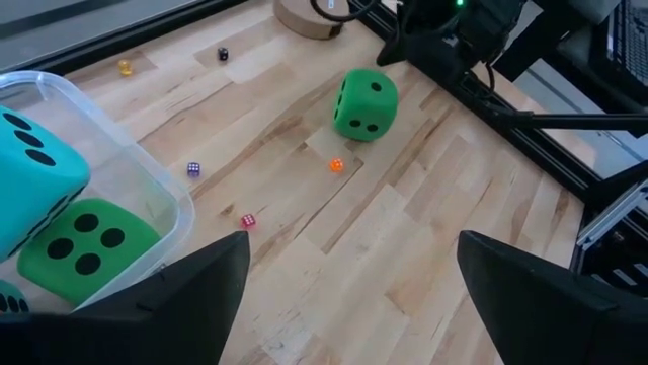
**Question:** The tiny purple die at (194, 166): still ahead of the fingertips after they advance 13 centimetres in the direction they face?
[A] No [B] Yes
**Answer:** B

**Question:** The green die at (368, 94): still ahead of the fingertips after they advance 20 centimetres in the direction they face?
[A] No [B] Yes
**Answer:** B

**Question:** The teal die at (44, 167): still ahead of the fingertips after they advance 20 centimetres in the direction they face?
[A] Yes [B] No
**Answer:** B

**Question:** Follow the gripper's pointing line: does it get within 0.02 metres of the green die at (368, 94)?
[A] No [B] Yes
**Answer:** A

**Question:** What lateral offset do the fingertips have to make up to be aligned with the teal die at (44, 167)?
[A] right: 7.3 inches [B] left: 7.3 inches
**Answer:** B

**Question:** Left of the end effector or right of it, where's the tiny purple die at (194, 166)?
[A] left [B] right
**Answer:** A

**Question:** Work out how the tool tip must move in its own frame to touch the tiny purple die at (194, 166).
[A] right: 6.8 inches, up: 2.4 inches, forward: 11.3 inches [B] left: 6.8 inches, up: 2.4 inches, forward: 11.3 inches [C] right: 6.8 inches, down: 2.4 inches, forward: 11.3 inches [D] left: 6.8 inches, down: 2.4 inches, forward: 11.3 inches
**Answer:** D

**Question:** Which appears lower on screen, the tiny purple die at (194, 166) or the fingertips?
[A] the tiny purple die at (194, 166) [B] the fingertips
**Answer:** B

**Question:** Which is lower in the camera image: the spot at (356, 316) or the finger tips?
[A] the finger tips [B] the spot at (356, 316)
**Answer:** B

